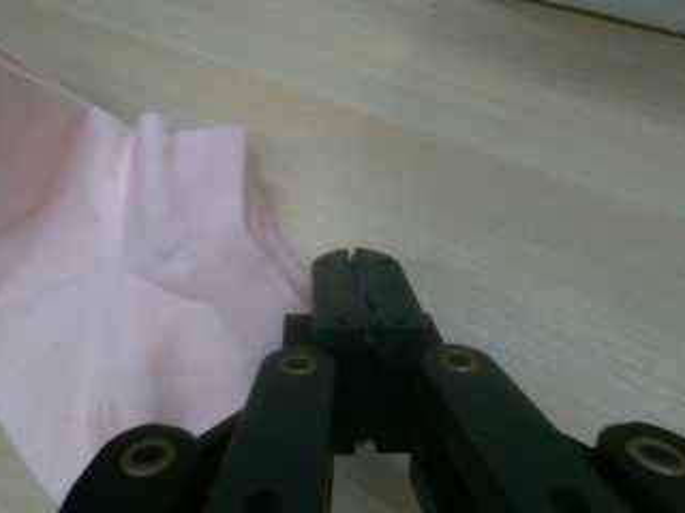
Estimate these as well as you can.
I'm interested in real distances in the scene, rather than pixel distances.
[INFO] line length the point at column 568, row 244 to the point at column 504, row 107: 0.042 metres
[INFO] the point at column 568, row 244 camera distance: 0.117 metres
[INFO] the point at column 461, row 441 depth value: 0.057 metres
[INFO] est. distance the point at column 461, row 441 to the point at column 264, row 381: 0.026 metres
